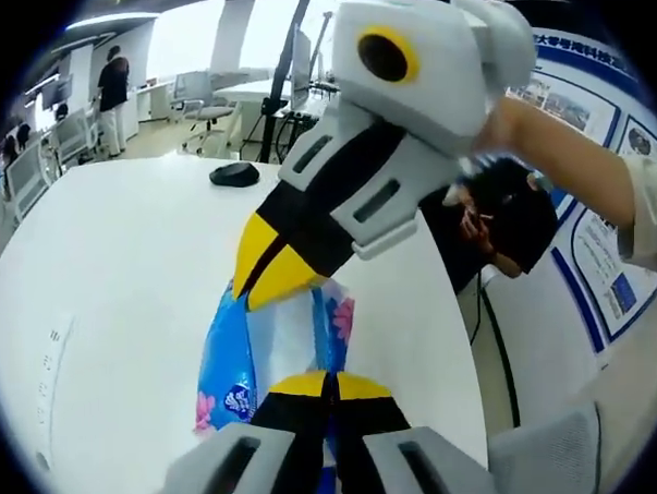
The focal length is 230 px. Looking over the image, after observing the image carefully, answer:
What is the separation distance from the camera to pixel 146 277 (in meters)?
0.23

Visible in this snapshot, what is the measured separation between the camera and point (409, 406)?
0.20 metres

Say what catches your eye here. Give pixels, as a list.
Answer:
- windows (267, 36)

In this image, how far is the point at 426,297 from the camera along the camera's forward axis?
0.32 meters

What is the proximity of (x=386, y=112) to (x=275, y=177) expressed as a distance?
0.41 meters

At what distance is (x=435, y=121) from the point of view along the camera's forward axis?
0.224 ft

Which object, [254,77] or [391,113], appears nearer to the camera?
[391,113]

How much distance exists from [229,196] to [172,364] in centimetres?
29.6

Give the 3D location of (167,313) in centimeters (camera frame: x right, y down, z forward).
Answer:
(-18.6, 7.2, 20.8)

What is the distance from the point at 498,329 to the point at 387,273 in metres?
1.55

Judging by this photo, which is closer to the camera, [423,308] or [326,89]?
[423,308]

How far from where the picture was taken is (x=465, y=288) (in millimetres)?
858

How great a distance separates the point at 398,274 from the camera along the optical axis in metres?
0.34

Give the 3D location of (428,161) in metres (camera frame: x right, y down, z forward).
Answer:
(0.043, -0.038, 0.089)

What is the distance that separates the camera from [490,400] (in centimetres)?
89.1

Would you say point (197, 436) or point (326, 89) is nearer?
point (197, 436)

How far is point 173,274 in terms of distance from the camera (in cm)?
24.6

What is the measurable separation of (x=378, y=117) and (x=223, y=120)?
2.90 meters
